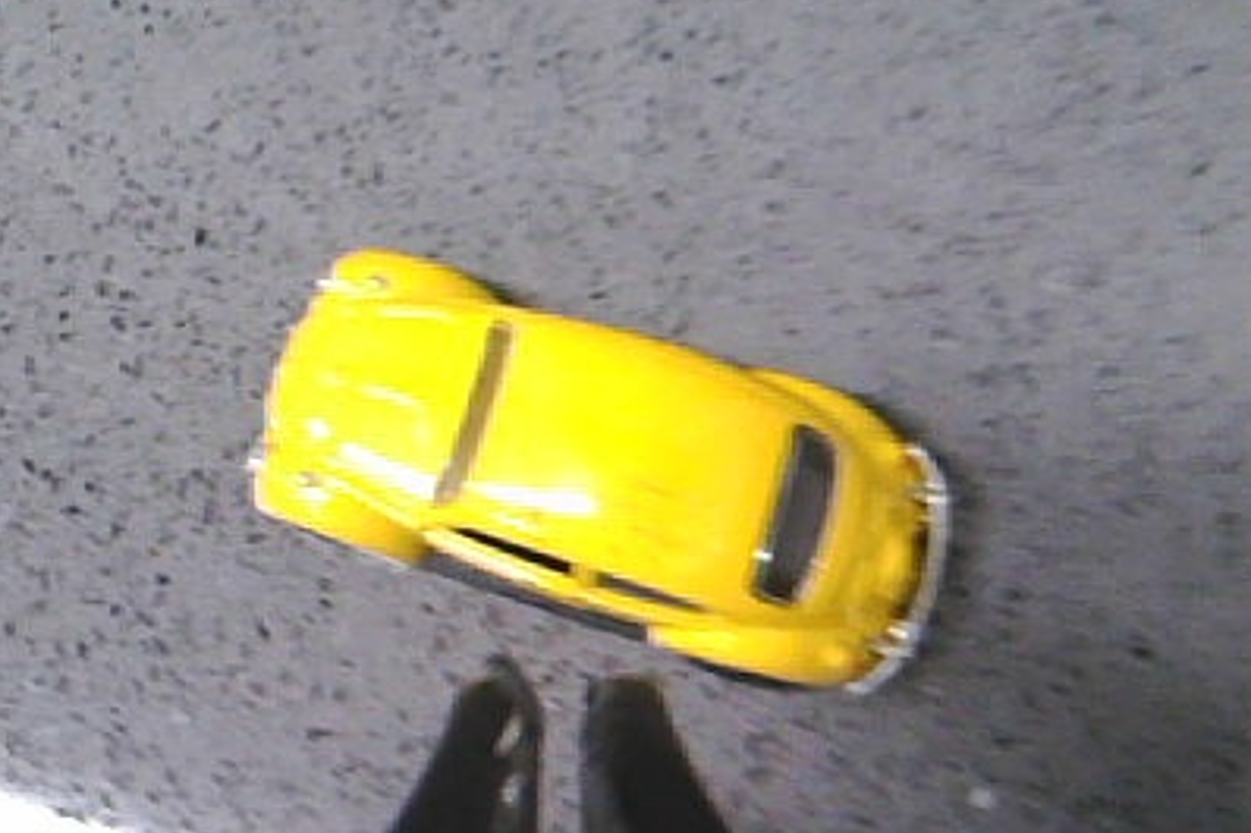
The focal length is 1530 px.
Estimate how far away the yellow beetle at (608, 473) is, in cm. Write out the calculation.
Physical size ~ 10.9 cm
Edges: (277, 365), (937, 581)
Apparent size = sqrt((937 - 277)**2 + (581 - 365)**2) = 694 px
Distance = focal length * physical size / apparent size = 1530 * 10.9 / 694 = 24.0 cm
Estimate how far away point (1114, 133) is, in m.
0.271
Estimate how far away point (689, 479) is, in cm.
22.2
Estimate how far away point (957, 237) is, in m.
0.268
